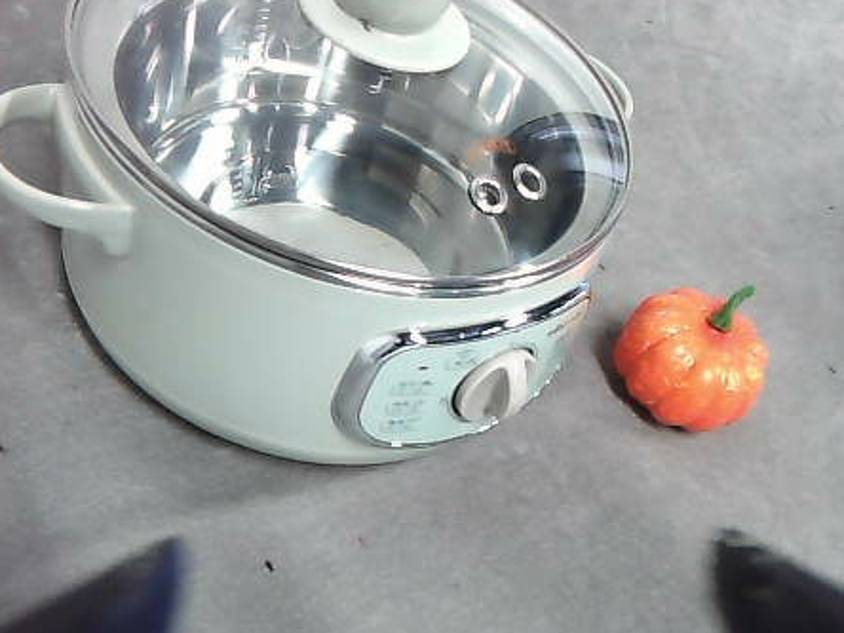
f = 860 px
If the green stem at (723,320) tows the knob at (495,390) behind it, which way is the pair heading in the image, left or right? Right.
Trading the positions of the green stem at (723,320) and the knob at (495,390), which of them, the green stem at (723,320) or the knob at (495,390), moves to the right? The knob.
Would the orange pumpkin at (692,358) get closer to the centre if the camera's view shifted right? Yes.
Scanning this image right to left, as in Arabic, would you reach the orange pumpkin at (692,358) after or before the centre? Before.
